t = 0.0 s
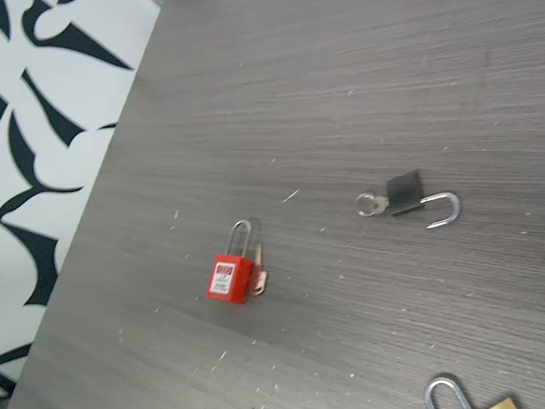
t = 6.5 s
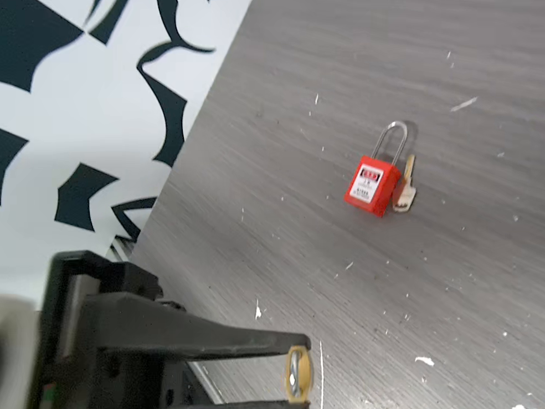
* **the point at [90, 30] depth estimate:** 24.6 inches
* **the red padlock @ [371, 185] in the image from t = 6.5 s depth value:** 13.6 inches
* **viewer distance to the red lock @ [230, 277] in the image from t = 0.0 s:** 15.8 inches
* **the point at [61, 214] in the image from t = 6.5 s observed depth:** 26.8 inches
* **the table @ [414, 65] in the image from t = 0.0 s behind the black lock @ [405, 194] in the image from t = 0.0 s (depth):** 2.4 inches
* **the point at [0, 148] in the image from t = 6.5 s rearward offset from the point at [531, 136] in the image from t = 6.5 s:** 13.5 inches
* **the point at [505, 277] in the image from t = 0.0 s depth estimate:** 9.8 inches
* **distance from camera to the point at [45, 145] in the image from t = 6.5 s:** 25.2 inches
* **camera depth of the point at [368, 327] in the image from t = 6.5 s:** 12.6 inches
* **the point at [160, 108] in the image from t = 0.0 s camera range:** 26.2 inches
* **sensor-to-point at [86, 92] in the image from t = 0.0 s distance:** 30.4 inches
